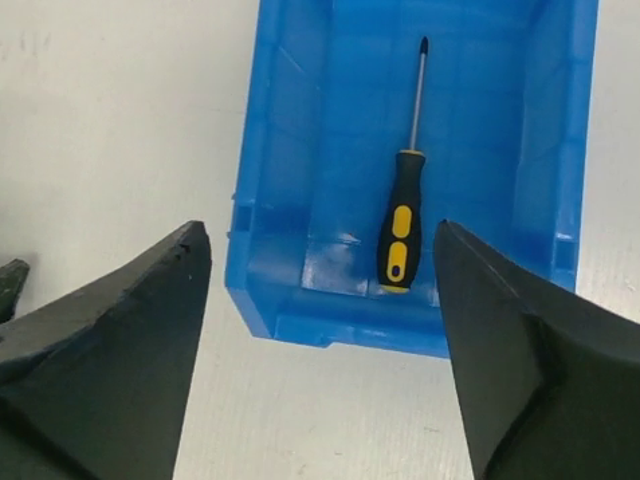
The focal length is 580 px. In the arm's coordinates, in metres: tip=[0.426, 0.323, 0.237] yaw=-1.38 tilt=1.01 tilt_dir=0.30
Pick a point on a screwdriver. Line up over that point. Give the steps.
Screwdriver: at (400, 235)
Where the gripper would land: (384, 232)
Offset right in the picture ≈ 0.010 m
Offset up in the picture ≈ -0.001 m
Picture right, in the arm's axes = (cos(yaw), sin(yaw)) = (cos(-1.38), sin(-1.38)) = (0.190, -0.982)
Picture up, in the arm's axes = (-sin(yaw), cos(yaw)) = (0.982, 0.190)
Move = offset right × picture right + offset up × picture up = 0.010 × (0.190, -0.982) + (-0.001) × (0.982, 0.190) = (0.001, -0.010) m
Target = tip + move = (0.426, 0.323) + (0.001, -0.010) = (0.427, 0.313) m
Distance to move = √(0.001² + (-0.010)²) = 0.010 m
Lined up before moving (within 0.02 m)? 0.010 < 0.02, so yes
